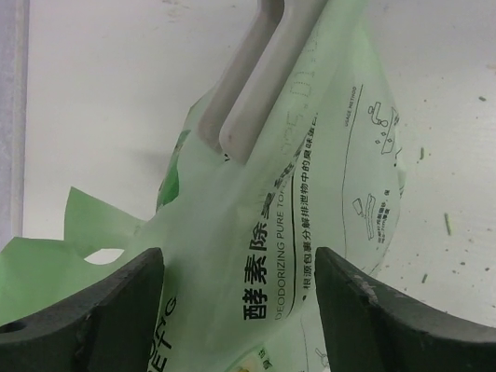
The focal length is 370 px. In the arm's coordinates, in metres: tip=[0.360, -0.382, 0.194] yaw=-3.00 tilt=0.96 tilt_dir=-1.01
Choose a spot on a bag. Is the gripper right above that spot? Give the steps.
Bag: pixel (239, 229)
Where the gripper would land: (237, 255)
Offset right in the image ≈ 0.010 m
Offset up in the image ≈ 0.013 m
Image right, in the arm's axes = (cos(yaw), sin(yaw)) = (cos(-3.00), sin(-3.00)) = (-0.990, -0.141)
Image up, in the arm's axes = (-sin(yaw), cos(yaw)) = (0.141, -0.990)
Move = offset right · image right + offset up · image up = 0.010 · (-0.990, -0.141) + 0.013 · (0.141, -0.990) = (-0.008, -0.014) m
New position = tip + move = (0.360, -0.382) + (-0.008, -0.014) = (0.352, -0.396) m
Distance to move = √((-0.008)² + (-0.014)²) = 0.016 m
Lined up (within 0.02 m)? 0.016 < 0.02, so yes
